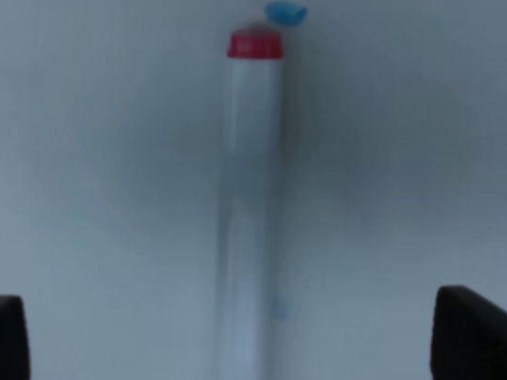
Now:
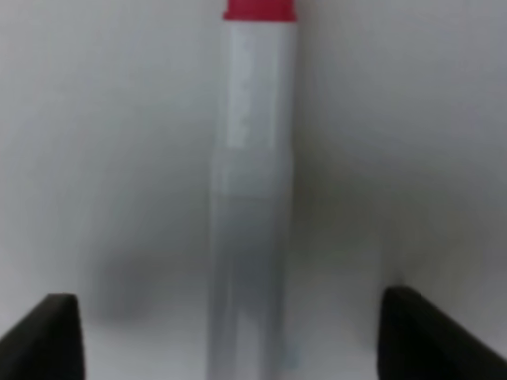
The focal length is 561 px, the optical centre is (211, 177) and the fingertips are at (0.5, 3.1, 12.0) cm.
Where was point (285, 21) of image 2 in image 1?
[274, 58]
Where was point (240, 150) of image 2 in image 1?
[239, 153]
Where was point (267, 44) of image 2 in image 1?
[260, 74]
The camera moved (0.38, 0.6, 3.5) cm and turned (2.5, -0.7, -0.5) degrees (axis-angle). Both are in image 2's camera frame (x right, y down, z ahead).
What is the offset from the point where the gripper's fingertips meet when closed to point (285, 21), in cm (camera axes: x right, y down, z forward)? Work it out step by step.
Same point in image 1: (274, 58)
Lens distortion: small
Corrected for the turn = (274, 58) rotated by (-2.5, 0.7, 0.5) degrees = (281, 84)
Parallax in y = 84 - 21 = 63 px
Pixels from centre = 84 - 177 = -93 px
Depth = (focal length * move down - pixels from centre * move ahead) / parallax = (561 * 0.6 - (-93) * 3.5) / 63 = (336.6 - (-325.5)) / 63 = 662.1 / 63 = 10.5 cm
Right of the camera = (x - centre x) * depth / focal length = (285 - 211) * 10.5 / 561 = 1.4 cm
Down from the camera = (y - centre y) * depth / focal length = (21 - 177) * 10.5 / 561 = -2.9 cm
Offset = (right, down, depth) - fingertips = (1.4, -2.9, 10.5) - (0.5, 3.1, 12.0) = (0.9, -6.0, -1.5) cm
Between the fingers? no
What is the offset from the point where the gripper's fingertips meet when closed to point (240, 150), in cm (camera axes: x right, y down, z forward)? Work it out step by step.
Same point in image 1: (239, 153)
Lens distortion: small
Corrected for the turn = (239, 153) rotated by (-2.5, 0.7, 0.5) degrees = (246, 178)
Parallax in y = 178 - 150 = 28 px
Pixels from centre = 178 - 177 = 1 px
Depth = (focal length * move down - pixels from centre * move ahead) / parallax = (561 * 0.6 - 1 * 3.5) / 28 = (336.6 - 3.5) / 28 = 333.1 / 28 = 11.9 cm
Right of the camera = (x - centre x) * depth / focal length = (240 - 211) * 11.9 / 561 = 0.6 cm
Down from the camera = (y - centre y) * depth / focal length = (150 - 177) * 11.9 / 561 = -0.6 cm
Offset = (right, down, depth) - fingertips = (0.6, -0.6, 11.9) - (0.5, 3.1, 12.0) = (0.1, -3.7, -0.1) cm
Between the fingers? no
